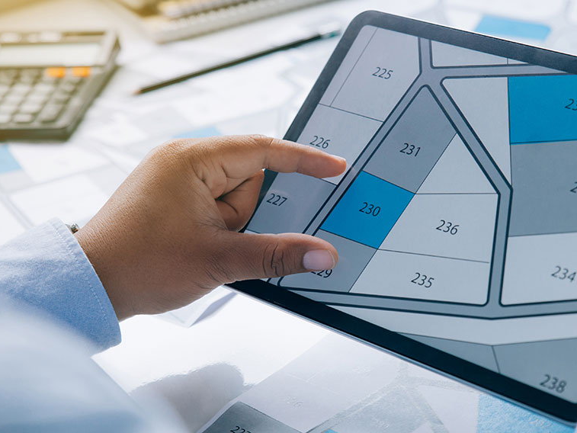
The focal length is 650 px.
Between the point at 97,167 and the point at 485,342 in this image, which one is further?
the point at 97,167

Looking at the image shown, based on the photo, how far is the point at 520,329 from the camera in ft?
1.51

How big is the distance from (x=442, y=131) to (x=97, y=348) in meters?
0.34

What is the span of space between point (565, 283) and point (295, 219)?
23 centimetres

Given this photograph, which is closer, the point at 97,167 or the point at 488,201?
the point at 488,201

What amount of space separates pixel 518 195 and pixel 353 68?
20 centimetres

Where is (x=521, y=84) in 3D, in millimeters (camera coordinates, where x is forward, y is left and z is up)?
(519, -189, 107)

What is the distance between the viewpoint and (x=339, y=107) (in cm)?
60

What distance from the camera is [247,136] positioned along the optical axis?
0.61 meters

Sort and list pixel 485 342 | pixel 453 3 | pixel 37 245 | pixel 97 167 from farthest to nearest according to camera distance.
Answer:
pixel 453 3 > pixel 97 167 > pixel 37 245 > pixel 485 342

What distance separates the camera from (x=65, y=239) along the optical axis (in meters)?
0.55

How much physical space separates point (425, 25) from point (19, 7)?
888mm

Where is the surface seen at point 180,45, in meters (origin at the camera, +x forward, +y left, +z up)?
(1.06, 0.17, 0.28)

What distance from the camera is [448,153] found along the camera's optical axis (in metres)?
0.53

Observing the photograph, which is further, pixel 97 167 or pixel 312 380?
pixel 97 167

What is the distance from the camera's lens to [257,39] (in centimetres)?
105

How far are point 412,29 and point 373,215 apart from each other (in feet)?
0.60

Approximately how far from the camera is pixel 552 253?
1.53 ft

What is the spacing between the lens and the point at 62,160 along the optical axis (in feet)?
2.77

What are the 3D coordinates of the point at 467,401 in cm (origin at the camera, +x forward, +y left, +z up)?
(50, -14, -14)

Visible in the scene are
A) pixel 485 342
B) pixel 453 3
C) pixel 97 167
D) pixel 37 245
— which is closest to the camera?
pixel 485 342

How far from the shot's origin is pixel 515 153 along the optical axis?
1.66 ft

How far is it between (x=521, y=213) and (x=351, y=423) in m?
0.20
